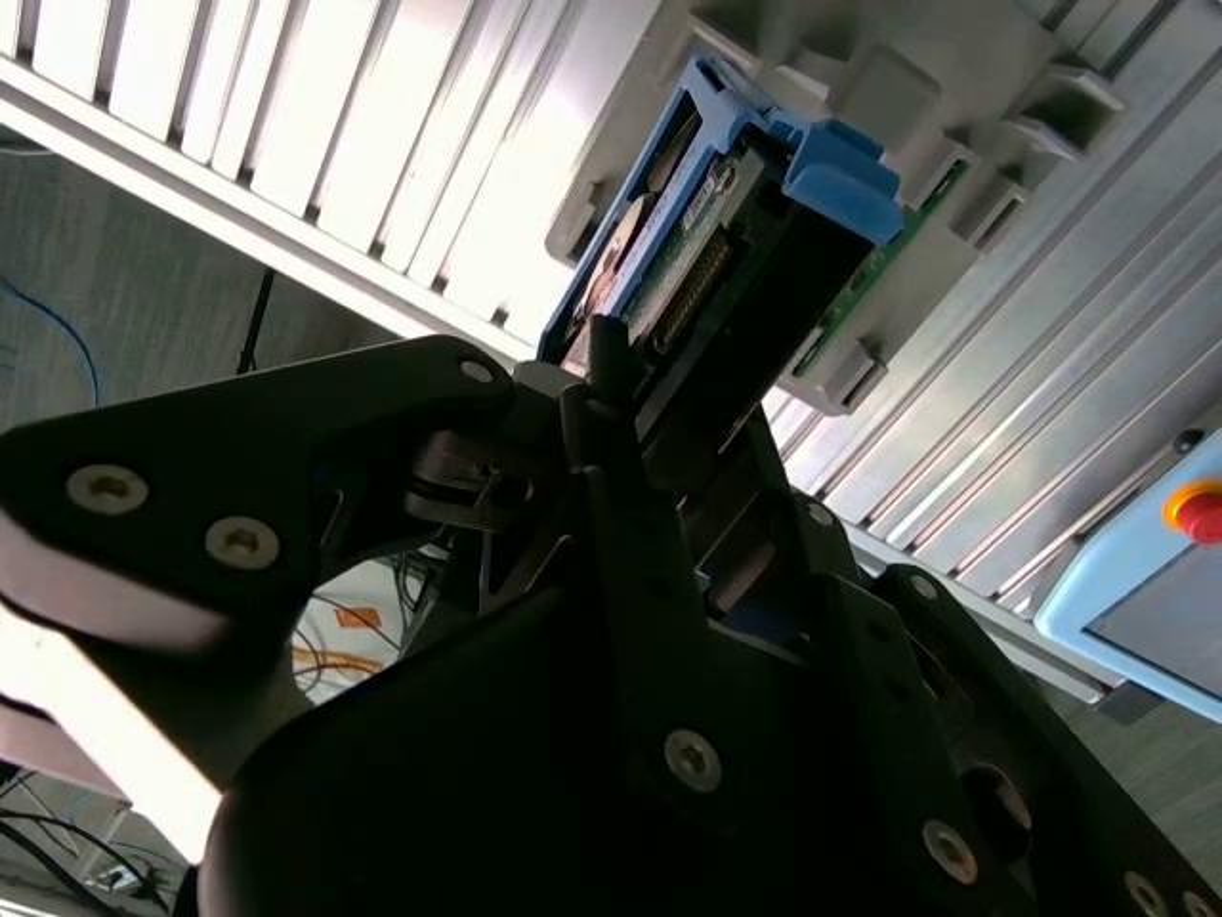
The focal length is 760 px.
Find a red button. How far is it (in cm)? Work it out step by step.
Position in the image: (1198, 516)
Endpoints: (1198, 495), (1198, 543)
Apparent span = 543 − 495 = 48 px
Real span ≈ 2.7 cm
Depth = focal length × real span ÷ apparent span = 760 × 2.7 ÷ 48 = 42.8 cm
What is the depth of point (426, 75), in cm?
38.4
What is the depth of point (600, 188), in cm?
39.9
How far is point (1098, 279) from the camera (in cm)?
41.5
